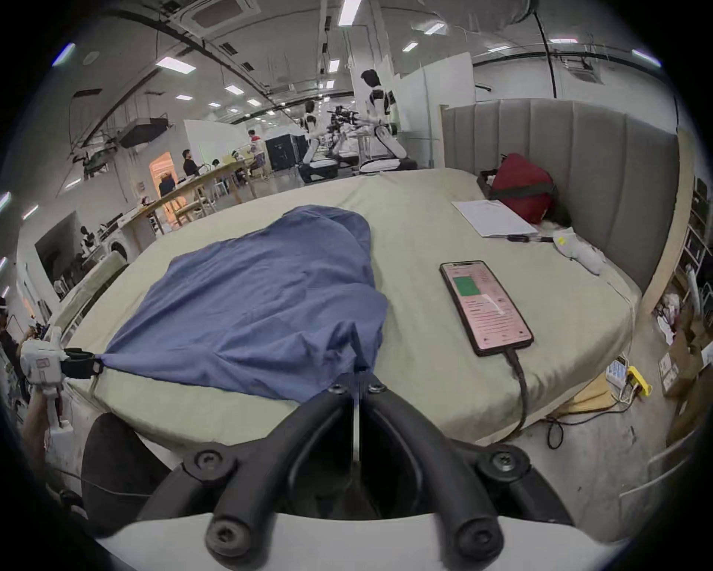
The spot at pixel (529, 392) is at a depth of 13.9 centimeters.
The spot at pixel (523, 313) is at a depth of 21.0 centimeters.
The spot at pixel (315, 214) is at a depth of 43.7 centimeters.
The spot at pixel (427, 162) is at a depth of 291.3 centimeters.
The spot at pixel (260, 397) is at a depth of 18.7 centimeters.
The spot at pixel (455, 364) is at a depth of 18.6 centimeters.
